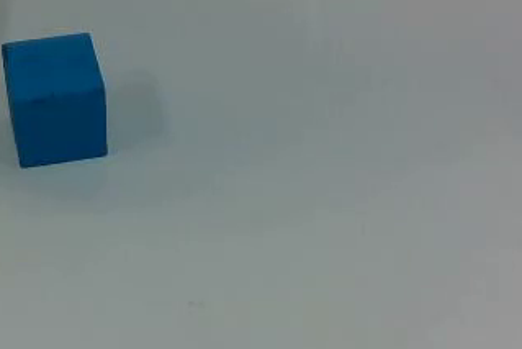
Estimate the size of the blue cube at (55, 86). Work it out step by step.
Actual span ≈ 6.5 cm
Edge pixels: (48, 39), (66, 160)
Apparent span = √((66 − 48)² + (160 − 39)²) = 122 px
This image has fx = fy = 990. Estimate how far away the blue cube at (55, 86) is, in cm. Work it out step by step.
Depth = focal length × actual span ÷ apparent span = 990 × 6.5 ÷ 122 = 52.7 cm
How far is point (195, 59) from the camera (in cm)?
60.7
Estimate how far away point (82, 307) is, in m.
0.485
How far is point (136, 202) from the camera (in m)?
0.530
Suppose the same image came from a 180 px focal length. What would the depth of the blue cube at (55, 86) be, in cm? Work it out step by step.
Depth = focal length × actual span ÷ apparent span = 180 × 6.5 ÷ 122 = 9.6 cm
